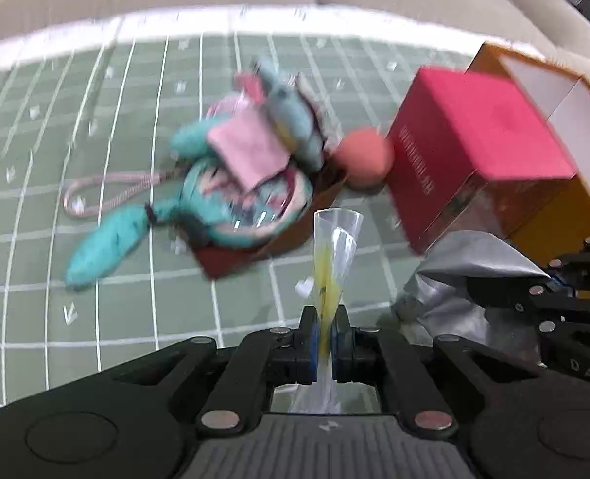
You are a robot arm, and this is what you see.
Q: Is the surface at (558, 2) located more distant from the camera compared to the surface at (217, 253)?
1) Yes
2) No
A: 1
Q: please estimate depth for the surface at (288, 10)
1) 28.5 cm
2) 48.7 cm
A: 2
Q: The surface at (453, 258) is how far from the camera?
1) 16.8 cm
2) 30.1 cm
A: 1
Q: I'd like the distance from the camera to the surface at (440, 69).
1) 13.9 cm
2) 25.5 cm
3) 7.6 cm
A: 2
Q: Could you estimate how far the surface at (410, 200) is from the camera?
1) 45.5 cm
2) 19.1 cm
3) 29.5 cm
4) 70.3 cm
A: 3
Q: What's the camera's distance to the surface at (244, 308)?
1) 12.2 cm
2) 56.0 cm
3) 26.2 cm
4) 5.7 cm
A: 3
